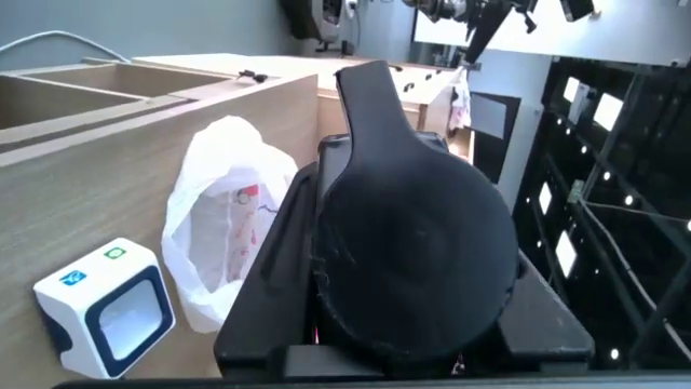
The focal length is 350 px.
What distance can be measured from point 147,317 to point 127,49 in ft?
3.46

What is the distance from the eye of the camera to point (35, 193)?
0.31m

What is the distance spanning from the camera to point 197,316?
51.4 cm

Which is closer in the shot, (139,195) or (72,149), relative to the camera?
(72,149)

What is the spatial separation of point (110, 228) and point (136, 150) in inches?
3.56

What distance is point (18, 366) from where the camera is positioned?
12.94 inches

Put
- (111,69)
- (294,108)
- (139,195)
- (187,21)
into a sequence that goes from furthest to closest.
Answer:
(187,21)
(111,69)
(294,108)
(139,195)

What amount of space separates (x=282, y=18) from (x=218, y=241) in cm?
171.1

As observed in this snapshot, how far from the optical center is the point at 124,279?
353mm

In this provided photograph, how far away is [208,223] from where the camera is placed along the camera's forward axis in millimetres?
544

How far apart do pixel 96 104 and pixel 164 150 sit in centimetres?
34.3

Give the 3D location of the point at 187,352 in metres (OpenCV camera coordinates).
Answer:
(-0.260, 0.262, 0.579)

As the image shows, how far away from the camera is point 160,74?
3.019 ft

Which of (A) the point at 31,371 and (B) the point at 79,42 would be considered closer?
(A) the point at 31,371

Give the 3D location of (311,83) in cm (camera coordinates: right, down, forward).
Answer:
(-7.7, -24.9, 80.5)

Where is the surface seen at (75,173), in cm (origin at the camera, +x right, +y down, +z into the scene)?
(-25.9, -1.9, 33.7)

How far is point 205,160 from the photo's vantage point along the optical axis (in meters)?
0.42

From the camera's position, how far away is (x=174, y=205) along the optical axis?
41.0cm

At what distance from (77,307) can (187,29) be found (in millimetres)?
1291

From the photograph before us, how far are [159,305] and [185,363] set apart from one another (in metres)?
0.24

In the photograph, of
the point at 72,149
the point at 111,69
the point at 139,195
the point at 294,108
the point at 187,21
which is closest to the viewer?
the point at 72,149

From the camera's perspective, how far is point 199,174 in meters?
0.42
